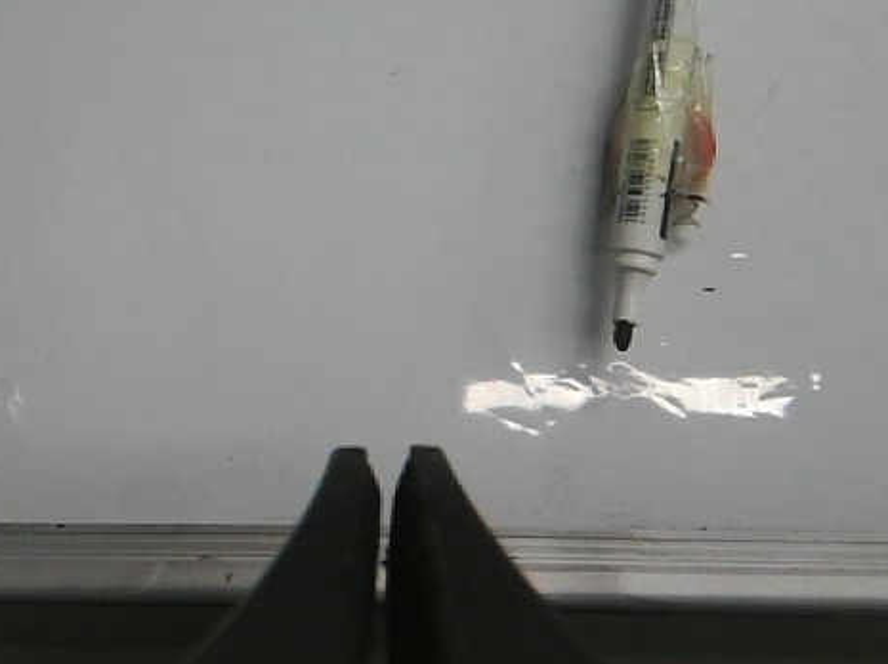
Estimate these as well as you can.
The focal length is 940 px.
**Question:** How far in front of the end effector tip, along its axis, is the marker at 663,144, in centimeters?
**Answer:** Something like 14.3 centimeters.

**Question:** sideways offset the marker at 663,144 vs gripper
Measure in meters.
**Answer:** It comes to 0.075 meters right.

